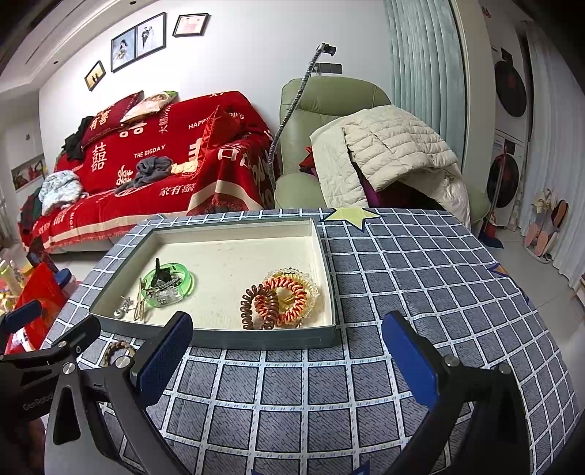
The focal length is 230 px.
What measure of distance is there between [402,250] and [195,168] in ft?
4.194

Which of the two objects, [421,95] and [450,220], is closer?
[450,220]

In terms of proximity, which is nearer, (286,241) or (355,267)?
(355,267)

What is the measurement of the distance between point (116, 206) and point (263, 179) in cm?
87.4

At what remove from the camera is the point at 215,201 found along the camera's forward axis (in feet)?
2.894

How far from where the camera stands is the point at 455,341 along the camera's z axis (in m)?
0.176

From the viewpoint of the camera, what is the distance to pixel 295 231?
0.361 metres

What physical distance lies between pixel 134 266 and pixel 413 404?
0.401 meters

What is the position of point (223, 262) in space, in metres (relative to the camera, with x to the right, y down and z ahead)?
(-0.091, 0.019, 0.316)

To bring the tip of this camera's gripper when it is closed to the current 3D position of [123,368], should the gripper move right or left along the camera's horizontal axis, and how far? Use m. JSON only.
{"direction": "left", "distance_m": 0.055}

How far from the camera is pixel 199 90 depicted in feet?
4.505

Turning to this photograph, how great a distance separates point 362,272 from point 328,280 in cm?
7.7

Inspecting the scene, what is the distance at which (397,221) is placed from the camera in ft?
1.309

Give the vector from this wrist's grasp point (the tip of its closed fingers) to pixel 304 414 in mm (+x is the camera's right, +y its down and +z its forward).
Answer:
(13, 95, 15)

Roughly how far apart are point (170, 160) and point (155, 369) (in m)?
1.583

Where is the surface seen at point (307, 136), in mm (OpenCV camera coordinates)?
(112, -596, 1076)

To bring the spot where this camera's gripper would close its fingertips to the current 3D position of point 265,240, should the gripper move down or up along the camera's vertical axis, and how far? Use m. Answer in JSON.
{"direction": "up", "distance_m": 0.051}

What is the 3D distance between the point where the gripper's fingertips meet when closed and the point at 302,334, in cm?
6.4

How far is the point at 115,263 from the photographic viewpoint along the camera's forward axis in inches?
12.99

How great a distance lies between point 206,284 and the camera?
0.278 m

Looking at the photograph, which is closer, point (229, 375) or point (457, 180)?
point (229, 375)

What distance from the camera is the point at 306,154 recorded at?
1043 mm

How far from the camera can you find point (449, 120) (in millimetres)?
813

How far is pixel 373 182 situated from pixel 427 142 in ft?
0.927

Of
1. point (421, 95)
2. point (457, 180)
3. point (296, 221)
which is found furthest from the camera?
point (421, 95)

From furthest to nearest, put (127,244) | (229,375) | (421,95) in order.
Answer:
(421,95) > (127,244) > (229,375)

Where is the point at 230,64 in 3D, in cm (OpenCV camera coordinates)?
(-43.2, -144.4, 126.8)
